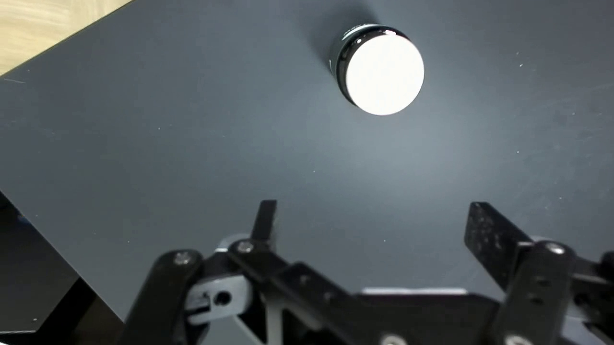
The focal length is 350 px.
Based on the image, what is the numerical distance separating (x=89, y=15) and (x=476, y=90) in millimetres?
1139

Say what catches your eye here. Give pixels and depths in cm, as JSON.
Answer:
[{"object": "bottle", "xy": [383, 74], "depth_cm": 24.8}]

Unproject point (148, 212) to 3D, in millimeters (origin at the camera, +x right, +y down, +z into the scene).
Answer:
(-193, 46, 424)

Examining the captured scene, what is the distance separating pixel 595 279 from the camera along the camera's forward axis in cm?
11.0

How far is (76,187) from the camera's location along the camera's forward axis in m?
0.408

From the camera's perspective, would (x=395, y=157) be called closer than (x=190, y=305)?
No

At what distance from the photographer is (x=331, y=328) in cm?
7.5

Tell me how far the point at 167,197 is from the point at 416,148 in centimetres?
29.3

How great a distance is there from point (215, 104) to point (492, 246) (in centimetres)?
30.6

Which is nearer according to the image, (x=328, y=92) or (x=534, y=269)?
(x=534, y=269)

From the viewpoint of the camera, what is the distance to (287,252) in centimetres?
45.1

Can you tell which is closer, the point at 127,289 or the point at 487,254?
the point at 487,254

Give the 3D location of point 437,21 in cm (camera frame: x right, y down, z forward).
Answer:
(12.4, -14.8, 34.1)

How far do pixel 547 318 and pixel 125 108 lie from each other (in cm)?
39.5

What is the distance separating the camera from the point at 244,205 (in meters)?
0.422

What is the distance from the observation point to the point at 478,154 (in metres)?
0.398

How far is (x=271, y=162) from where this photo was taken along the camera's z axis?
0.399 metres

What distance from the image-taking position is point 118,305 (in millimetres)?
485
